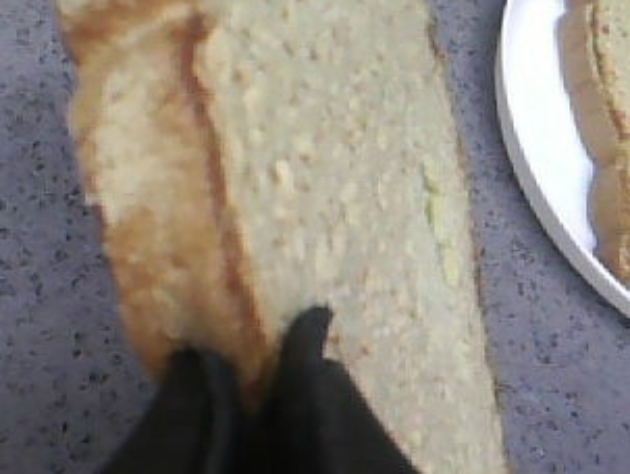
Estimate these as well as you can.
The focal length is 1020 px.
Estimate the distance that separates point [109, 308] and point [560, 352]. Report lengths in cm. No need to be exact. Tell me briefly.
Somewhere around 14 cm.
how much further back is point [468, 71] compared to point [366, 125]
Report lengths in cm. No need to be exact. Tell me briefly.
Estimated 19 cm.
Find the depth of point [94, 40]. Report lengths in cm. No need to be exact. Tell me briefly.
Looks like 12 cm.
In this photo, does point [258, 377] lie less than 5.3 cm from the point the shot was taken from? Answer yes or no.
No
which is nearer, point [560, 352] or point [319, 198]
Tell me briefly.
point [319, 198]
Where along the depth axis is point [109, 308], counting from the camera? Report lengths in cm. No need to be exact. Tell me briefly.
Close to 27 cm.
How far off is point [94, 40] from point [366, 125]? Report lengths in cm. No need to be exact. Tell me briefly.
Around 5 cm.
